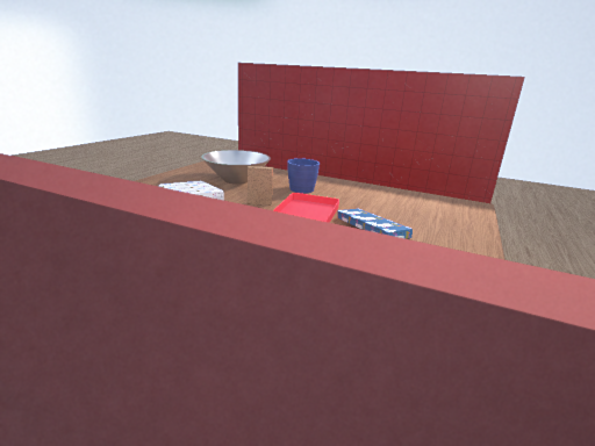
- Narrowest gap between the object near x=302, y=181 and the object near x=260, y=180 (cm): 10
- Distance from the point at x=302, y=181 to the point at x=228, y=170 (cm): 19
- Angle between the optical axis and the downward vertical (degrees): 68
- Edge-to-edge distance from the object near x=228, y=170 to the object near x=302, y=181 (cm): 6
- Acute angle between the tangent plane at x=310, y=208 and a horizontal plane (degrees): 0
